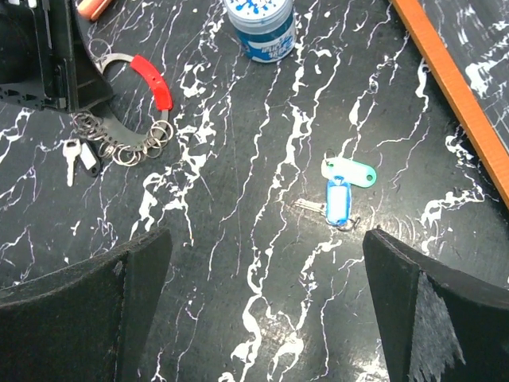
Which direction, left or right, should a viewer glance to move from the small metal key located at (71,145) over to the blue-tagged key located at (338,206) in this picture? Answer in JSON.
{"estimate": "right"}
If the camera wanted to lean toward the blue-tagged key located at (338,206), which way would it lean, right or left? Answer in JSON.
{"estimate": "right"}
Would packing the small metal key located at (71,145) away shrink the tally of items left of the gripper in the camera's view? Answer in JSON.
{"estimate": "yes"}
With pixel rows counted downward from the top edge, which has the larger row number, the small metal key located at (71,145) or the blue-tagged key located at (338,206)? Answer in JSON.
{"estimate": "the blue-tagged key"}
